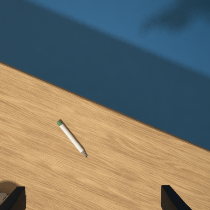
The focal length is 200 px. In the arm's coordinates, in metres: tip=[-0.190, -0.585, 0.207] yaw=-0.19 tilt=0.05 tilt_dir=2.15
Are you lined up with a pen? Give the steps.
Pen: at (71, 138)
Going straight down, the gripper lands at: (98, 121)
Gap right in the image ≈ -0.050 m
Gap up in the image ≈ -0.028 m
Image right, in the arm's axes = (cos(yaw), sin(yaw)) = (cos(-0.19), sin(-0.19)) = (0.982, -0.189)
Image up, in the arm's axes = (-sin(yaw), cos(yaw)) = (0.189, 0.982)
Move = gap right · image right + gap up · image up = -0.050 · (0.982, -0.189) + (-0.028) · (0.189, 0.982) = (-0.054, -0.018) m
Goal = tip + move = (-0.190, -0.585) + (-0.054, -0.018) = (-0.244, -0.603) m
Distance to move = √((-0.054)² + (-0.018)²) = 0.057 m
Lined up (within 0.02 m)? 0.057 ≥ 0.02, so no
